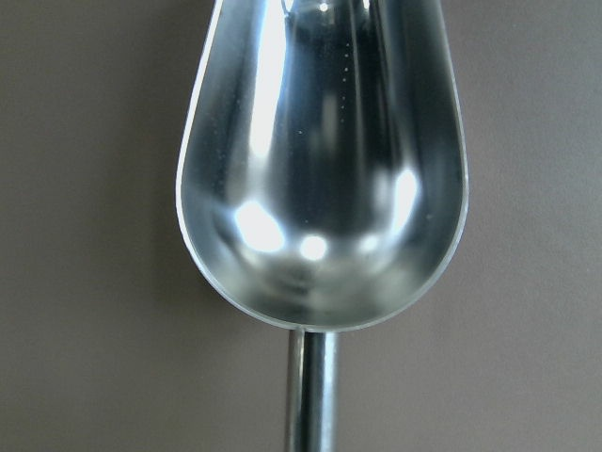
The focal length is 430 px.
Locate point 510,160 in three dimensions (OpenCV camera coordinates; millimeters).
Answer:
(88, -27, 185)

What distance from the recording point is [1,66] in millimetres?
188

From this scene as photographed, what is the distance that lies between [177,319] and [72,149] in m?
0.089

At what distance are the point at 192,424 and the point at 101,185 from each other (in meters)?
0.119

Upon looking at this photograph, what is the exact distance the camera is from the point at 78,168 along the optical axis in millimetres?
193

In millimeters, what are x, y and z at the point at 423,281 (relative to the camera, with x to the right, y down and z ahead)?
(35, 16, 124)

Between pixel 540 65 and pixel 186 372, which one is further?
pixel 186 372

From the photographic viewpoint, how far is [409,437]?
203mm

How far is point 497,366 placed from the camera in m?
0.197

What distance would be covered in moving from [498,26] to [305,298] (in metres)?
0.140

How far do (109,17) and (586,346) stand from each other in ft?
0.829

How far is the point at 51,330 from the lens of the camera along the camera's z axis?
0.203m

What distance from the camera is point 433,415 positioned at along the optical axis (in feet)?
0.659

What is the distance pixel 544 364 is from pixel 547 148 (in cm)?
9.6

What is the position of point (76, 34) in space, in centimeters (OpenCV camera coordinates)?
(-9.7, -8.1, 18.6)

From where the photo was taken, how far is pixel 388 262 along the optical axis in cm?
13.0

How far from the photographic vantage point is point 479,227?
18.9 centimetres

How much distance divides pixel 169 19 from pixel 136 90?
0.109ft

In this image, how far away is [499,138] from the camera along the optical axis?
0.604 feet
